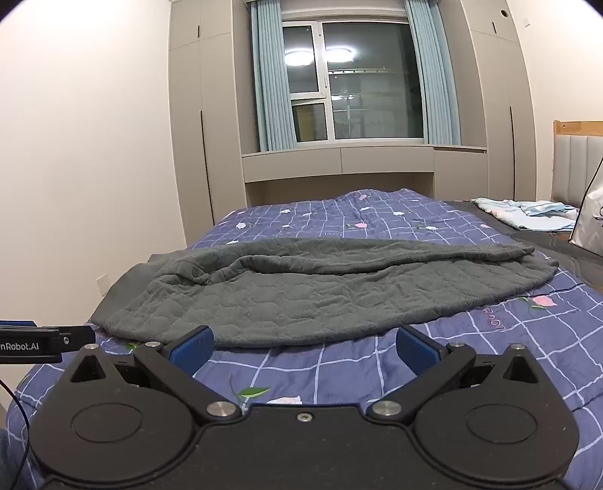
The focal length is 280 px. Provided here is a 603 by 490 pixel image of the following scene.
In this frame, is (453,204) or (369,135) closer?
(453,204)

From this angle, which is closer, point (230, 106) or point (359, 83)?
point (230, 106)

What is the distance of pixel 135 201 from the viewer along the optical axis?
147.7 centimetres

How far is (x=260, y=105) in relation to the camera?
2132 millimetres

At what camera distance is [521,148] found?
5.367 ft

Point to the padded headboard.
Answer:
(577, 170)

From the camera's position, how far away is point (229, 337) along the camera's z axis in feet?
1.098

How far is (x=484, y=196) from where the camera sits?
181.1 cm

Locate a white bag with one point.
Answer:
[590,222]

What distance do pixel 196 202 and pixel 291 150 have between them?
807 millimetres

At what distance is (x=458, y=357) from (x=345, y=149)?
1.920m

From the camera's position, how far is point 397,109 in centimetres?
238.4

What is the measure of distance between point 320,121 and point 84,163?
1987mm

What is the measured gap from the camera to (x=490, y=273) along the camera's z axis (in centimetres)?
40.7

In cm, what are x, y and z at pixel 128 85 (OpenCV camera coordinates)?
(-110.7, -108.9, 124.8)

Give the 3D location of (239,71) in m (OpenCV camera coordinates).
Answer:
(-0.503, -1.434, 1.754)

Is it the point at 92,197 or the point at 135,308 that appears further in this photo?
the point at 92,197

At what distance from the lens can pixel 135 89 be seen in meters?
1.327

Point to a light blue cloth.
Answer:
[528,215]

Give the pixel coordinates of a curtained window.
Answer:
[358, 83]

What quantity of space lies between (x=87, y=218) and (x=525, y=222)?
1955 millimetres
